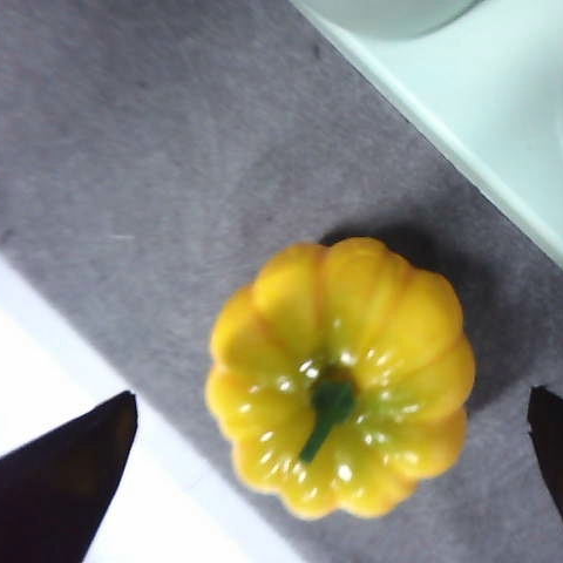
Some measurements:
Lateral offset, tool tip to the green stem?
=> Left 0.1 cm.
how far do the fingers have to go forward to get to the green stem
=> 2.0 cm.
